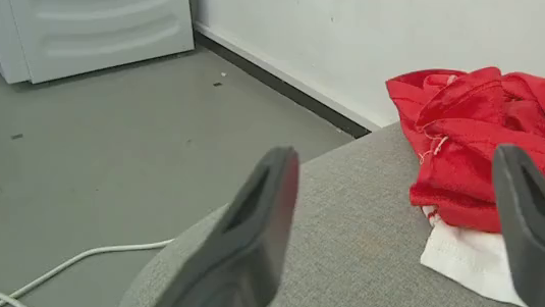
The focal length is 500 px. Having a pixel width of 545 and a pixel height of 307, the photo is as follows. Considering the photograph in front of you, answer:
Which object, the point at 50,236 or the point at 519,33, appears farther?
the point at 50,236

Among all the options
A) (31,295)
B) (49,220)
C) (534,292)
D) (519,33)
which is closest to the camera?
(534,292)

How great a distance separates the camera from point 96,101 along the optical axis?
1.40 meters

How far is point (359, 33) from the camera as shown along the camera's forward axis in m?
1.02

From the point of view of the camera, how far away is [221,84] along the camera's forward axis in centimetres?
145.3

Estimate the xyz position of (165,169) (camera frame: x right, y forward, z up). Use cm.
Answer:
(-20.5, 111.3, -2.9)

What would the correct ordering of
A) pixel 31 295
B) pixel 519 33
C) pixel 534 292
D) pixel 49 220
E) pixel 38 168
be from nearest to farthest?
pixel 534 292 < pixel 519 33 < pixel 31 295 < pixel 49 220 < pixel 38 168

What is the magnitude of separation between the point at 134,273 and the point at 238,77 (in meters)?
0.75

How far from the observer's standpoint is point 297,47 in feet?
4.03

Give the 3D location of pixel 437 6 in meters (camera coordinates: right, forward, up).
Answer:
(0.276, 0.816, 0.251)

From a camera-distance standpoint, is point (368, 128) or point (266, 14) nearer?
point (368, 128)

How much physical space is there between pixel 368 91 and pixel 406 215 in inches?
29.38

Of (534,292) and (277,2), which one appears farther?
(277,2)

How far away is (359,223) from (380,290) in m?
0.06

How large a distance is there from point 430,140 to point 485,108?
0.181 feet

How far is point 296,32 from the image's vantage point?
1.21m

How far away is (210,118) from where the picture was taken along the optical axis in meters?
1.29

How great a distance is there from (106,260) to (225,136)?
1.310 feet

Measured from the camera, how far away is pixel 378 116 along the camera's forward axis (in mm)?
1065

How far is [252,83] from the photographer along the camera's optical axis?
4.776 feet

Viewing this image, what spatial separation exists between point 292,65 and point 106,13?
0.50 metres

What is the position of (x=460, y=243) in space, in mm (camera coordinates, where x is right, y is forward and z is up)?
(112, 298, -56)

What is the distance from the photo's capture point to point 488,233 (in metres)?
0.30
